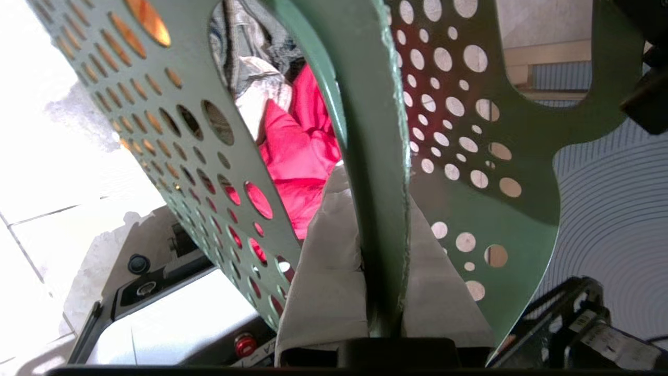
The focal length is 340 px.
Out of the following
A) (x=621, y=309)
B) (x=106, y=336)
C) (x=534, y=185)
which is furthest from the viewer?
(x=621, y=309)

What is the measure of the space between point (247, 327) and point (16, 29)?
0.52m

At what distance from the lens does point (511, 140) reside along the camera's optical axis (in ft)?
0.68

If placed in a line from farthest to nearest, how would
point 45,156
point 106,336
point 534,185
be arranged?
point 45,156 > point 106,336 > point 534,185

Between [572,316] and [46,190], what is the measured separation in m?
0.78

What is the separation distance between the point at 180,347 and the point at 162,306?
0.223 ft

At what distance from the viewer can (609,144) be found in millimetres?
689

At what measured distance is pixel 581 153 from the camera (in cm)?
74.1

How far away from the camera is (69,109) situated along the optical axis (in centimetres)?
51.9

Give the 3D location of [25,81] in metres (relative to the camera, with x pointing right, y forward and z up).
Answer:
(-0.441, 0.488, 0.158)

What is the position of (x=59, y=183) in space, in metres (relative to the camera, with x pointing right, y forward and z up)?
(-0.429, 0.532, 0.013)

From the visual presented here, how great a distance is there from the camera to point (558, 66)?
72.7 cm

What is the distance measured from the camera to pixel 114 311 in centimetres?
38.2

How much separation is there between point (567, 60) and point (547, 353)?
0.60 metres

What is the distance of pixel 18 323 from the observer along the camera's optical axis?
55.2 centimetres

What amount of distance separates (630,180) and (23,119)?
1.06 m

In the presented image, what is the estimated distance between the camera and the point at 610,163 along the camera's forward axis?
2.278 feet

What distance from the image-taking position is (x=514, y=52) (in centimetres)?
79.2

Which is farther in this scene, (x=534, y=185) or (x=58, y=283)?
(x=58, y=283)

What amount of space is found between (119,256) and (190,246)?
187 millimetres

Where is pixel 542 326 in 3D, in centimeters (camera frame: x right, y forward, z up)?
(26.3, 42.3, -16.9)

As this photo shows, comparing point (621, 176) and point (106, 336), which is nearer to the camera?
point (106, 336)

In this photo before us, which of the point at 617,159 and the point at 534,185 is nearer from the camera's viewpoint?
the point at 534,185
